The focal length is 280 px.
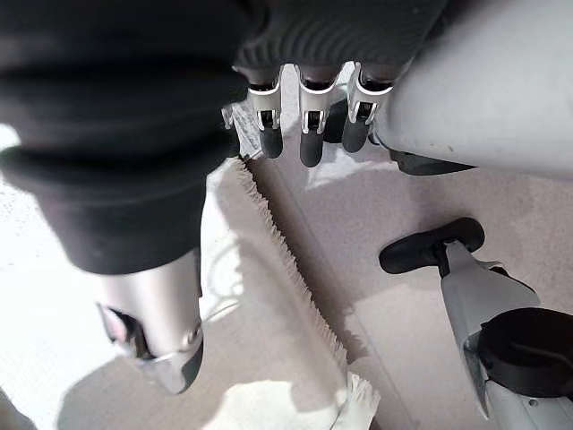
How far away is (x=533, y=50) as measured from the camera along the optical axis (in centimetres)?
7.2

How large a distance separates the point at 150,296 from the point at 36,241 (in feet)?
0.991

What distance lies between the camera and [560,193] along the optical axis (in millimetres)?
528

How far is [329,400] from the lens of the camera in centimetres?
51.4

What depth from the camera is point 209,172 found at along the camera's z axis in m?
0.062

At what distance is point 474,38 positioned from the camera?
8.8 cm

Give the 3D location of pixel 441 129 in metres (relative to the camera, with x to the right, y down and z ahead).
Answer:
(0.068, -0.041, 0.116)

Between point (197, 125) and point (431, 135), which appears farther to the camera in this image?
point (431, 135)

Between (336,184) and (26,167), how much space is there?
58.8 centimetres

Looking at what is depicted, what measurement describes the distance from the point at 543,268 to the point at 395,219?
308 millimetres

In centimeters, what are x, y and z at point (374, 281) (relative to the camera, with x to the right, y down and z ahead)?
(23.6, 12.3, 66.7)

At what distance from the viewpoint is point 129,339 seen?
0.224 ft

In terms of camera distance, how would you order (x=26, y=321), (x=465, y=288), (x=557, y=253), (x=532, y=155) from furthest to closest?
(x=557, y=253)
(x=465, y=288)
(x=26, y=321)
(x=532, y=155)

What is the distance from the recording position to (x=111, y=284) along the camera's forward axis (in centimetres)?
6.1

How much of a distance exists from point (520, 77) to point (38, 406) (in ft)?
1.387

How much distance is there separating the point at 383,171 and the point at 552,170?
52.4 centimetres

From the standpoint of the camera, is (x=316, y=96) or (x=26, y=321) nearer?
(x=316, y=96)

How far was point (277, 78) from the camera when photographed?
0.130 metres

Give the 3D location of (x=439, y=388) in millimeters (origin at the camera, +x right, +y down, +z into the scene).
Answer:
(428, 412, 742)

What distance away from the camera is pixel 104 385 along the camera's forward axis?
1.033 ft

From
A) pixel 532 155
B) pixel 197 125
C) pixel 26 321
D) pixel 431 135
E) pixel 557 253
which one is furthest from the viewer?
pixel 557 253

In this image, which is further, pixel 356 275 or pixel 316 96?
pixel 356 275

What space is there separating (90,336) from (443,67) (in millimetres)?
374
